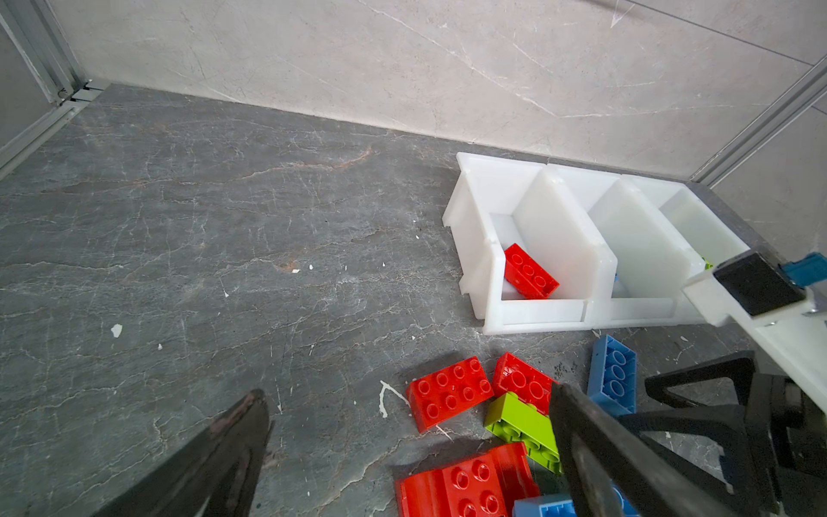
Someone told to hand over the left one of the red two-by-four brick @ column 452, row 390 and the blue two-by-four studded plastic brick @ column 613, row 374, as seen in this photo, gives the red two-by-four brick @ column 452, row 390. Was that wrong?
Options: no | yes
no
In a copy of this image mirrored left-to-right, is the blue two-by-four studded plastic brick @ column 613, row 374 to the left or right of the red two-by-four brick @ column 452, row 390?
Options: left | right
left
